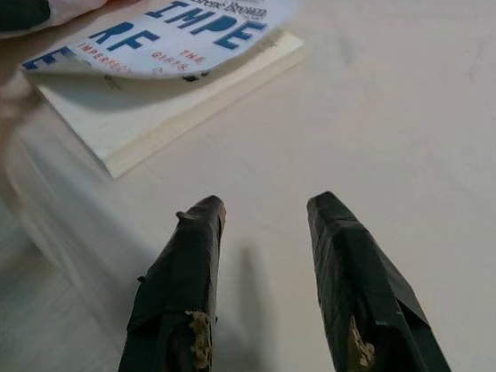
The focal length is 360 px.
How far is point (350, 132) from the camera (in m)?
0.24
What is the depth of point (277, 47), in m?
0.29
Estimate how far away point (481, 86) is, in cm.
28.5
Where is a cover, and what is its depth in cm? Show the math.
Location: (174, 31)
Edge pixels: (60, 73), (295, 6)
Size in pixels = sqrt((295 - 60)^2 + (73 - 6)^2) = 244 px
Actual size: about 18.9 cm
Depth = focal length * actual size / size in pixels = 360 * 18.9 / 244 = 27.9 cm
